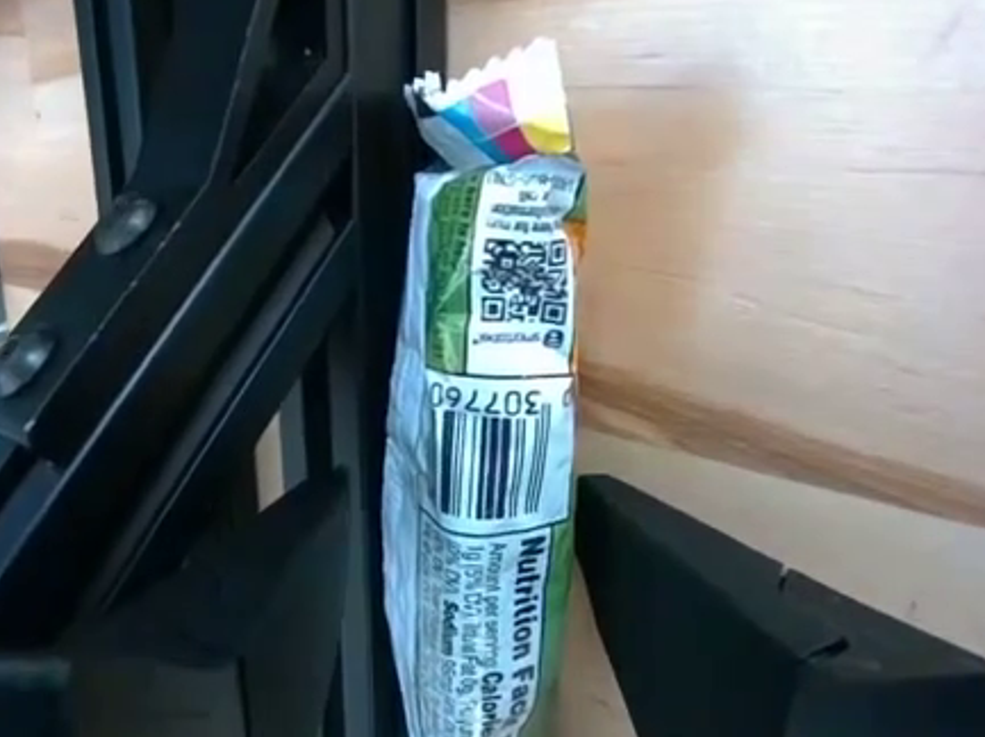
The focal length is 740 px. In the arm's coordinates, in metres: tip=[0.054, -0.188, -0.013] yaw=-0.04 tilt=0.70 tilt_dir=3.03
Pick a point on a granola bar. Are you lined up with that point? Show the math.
Granola bar: at (483, 421)
Going straight down, the gripper lands at: (482, 507)
Gap right in the picture ≈ 0.008 m
Gap up in the picture ≈ 0.018 m
Picture right, in the arm's axes = (cos(yaw), sin(yaw)) = (cos(-0.04), sin(-0.04)) = (0.999, -0.040)
Picture up, in the arm's axes = (-sin(yaw), cos(yaw)) = (0.040, 0.999)
Move = gap right · picture right + gap up · picture up = 0.008 · (0.999, -0.040) + 0.018 · (0.040, 0.999) = (0.009, 0.018) m
Target = tip + move = (0.054, -0.188) + (0.009, 0.018) = (0.063, -0.170) m
Distance to move = √(0.009² + 0.018²) = 0.02012 m
Lined up (within 0.02 m)? 0.02012 ≥ 0.02, so no
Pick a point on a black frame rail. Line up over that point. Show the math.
Black frame rail: at (230, 305)
Going straight down, the gripper lands at: (482, 507)
Gap right in the picture ≈ -0.026 m
Gap up in the picture ≈ 0.030 m
Picture right, in the arm's axes = (cos(yaw), sin(yaw)) = (cos(-0.04), sin(-0.04)) = (0.999, -0.040)
Picture up, in the arm's axes = (-sin(yaw), cos(yaw)) = (0.040, 0.999)
Move = gap right · picture right + gap up · picture up = -0.026 · (0.999, -0.040) + 0.030 · (0.040, 0.999) = (-0.025, 0.031) m
Target = tip + move = (0.054, -0.188) + (-0.025, 0.031) = (0.029, -0.157) m
Distance to move = √((-0.025)² + 0.031²) = 0.040 m
Lined up before the move (within 0.02 m)? 0.040 ≥ 0.02, so no
